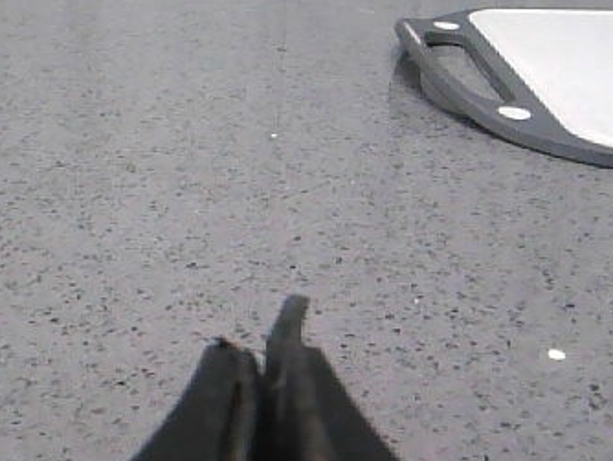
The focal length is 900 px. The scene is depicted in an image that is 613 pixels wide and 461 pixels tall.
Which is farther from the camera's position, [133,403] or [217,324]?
[217,324]

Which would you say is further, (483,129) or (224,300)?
(483,129)

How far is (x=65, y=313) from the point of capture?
0.27 metres

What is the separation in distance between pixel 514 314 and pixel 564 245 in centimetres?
5.3

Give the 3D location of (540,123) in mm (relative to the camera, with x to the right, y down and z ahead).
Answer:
(105, -48, 407)

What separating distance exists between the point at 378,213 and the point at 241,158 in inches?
2.80

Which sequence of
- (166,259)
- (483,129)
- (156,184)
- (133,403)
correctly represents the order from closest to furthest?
1. (133,403)
2. (166,259)
3. (156,184)
4. (483,129)

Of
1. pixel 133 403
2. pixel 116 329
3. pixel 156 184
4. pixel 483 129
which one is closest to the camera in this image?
pixel 133 403

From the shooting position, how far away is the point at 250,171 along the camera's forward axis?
0.36 meters

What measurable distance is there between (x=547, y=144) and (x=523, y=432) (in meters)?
0.19

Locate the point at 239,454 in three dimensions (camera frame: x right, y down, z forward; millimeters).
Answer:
(-7, 25, 99)

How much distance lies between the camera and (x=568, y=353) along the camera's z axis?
26.3 centimetres

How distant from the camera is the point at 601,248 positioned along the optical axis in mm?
321

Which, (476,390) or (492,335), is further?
(492,335)

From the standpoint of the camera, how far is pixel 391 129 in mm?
412

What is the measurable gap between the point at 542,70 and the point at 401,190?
0.17m

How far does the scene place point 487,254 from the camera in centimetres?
31.2

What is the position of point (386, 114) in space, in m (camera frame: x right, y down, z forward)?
(0.038, -0.055, 0.428)

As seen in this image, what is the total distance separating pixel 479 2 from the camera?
63.3 cm

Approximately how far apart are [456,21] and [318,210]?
0.27 metres

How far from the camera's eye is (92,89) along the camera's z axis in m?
0.44

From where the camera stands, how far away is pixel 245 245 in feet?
1.01

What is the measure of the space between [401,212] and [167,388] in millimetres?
132
